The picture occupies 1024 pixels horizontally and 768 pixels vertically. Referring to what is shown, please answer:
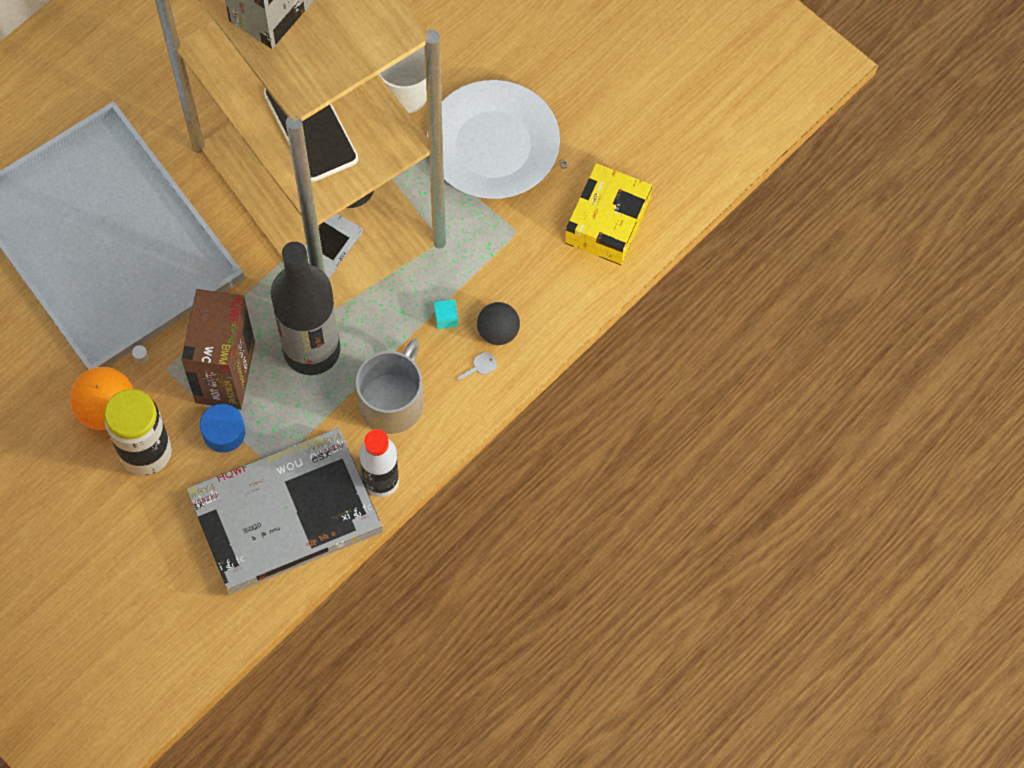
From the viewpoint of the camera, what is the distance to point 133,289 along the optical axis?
2.98 m

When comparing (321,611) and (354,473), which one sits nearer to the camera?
(354,473)

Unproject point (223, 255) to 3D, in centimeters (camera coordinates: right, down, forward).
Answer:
(-38.4, -17.1, 299.1)

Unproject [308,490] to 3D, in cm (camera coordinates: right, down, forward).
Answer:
(-25.8, 13.5, 285.4)

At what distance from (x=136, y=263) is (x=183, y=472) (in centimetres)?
30.3

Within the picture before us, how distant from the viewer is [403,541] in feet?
12.45

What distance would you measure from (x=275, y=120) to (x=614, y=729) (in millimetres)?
1355

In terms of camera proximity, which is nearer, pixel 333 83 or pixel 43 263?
pixel 333 83

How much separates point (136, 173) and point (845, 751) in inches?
59.57

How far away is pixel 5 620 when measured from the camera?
110.91 inches

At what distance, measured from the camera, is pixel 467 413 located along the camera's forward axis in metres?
2.93

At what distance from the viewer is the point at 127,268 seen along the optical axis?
299.2 cm

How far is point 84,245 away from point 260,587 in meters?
0.54

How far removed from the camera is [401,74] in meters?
3.10

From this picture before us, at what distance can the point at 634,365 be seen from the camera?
3916 millimetres

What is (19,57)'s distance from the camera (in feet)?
10.20

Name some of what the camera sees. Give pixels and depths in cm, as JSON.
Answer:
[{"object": "card", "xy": [336, 241], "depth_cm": 300.2}, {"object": "box", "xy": [608, 214], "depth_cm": 297.4}]

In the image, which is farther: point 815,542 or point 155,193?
point 815,542
